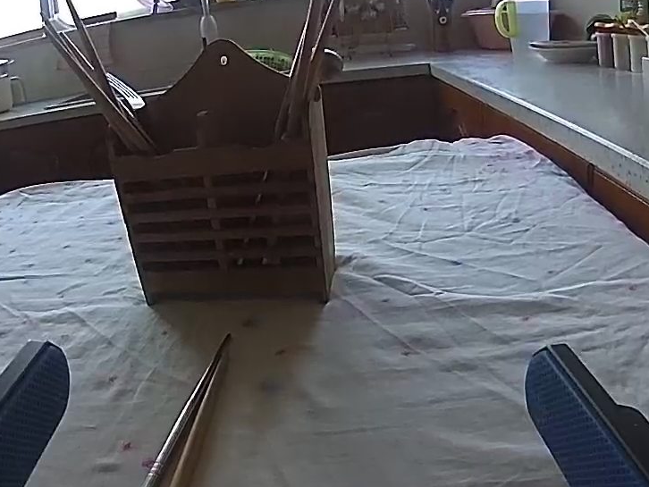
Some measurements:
[request] In an upside-down mirrored copy of this picture, flipped only top to bottom, which half holds the wooden chopstick seen at (204, 414): left or right?
[reply] left
[request] In a right-to-left scan of the image, is the wooden chopstick seen at (204, 414) met after or before the midpoint?
[reply] after
